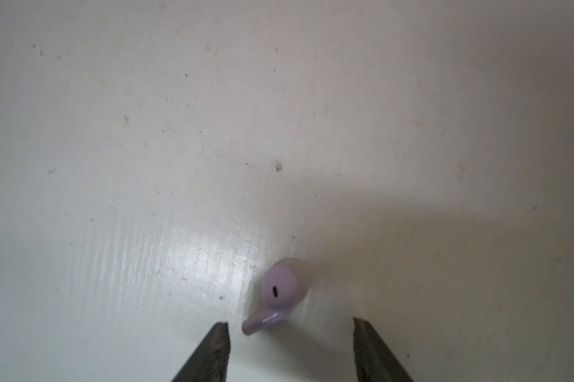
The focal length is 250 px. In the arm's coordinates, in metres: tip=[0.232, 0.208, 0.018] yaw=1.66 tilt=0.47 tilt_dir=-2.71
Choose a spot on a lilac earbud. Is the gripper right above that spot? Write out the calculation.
Lilac earbud: pixel (280, 285)
Going straight down, the gripper lands at: (294, 320)
Gap right in the image ≈ -0.005 m
Gap up in the image ≈ 0.015 m
Image right, in the arm's axes = (cos(yaw), sin(yaw)) = (cos(1.66), sin(1.66)) = (-0.089, 0.996)
Image up, in the arm's axes = (-sin(yaw), cos(yaw)) = (-0.996, -0.089)
Move = gap right * image right + gap up * image up = -0.005 * (-0.089, 0.996) + 0.015 * (-0.996, -0.089) = (-0.014, -0.006) m
Goal = tip + move = (0.232, 0.208) + (-0.014, -0.006) = (0.218, 0.202) m
Length of the move = sqrt((-0.014)^2 + (-0.006)^2) = 0.015 m
Lined up (within 0.02 m)? 0.015 < 0.02, so yes
